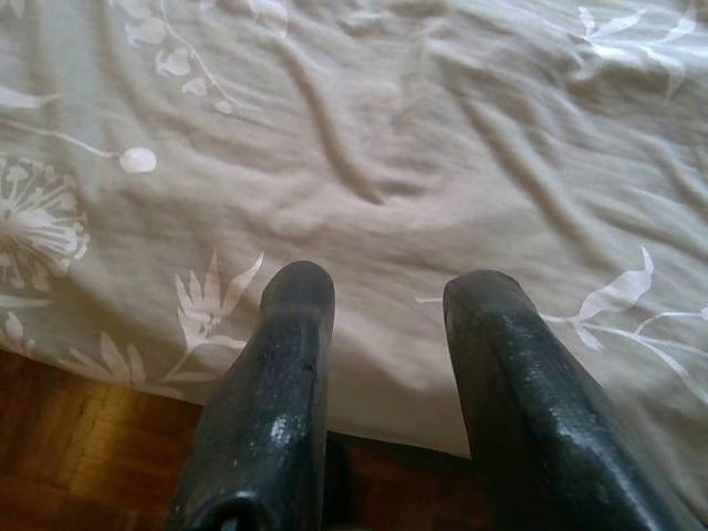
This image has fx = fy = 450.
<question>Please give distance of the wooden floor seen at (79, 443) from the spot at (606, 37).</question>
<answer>Somewhere around 77 centimetres.</answer>
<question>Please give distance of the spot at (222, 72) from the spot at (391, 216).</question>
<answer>Somewhere around 14 centimetres.</answer>
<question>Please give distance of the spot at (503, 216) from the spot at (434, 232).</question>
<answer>Somewhere around 5 centimetres.</answer>
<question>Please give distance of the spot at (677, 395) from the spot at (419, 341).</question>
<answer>Somewhere around 15 centimetres.</answer>
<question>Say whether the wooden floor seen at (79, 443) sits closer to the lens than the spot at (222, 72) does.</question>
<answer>No.</answer>
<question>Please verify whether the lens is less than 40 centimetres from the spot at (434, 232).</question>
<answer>Yes.</answer>
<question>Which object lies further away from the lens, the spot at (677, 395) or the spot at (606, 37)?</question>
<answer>I think the spot at (606, 37).</answer>
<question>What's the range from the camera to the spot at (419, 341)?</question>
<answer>Roughly 26 centimetres from the viewpoint.</answer>
